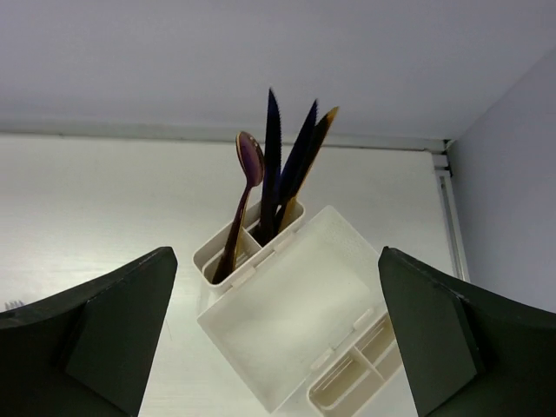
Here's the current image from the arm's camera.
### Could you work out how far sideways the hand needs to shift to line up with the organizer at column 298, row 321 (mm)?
Right: 30 millimetres

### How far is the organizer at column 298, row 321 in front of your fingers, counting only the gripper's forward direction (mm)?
Around 99 millimetres

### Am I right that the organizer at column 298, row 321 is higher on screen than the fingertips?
No

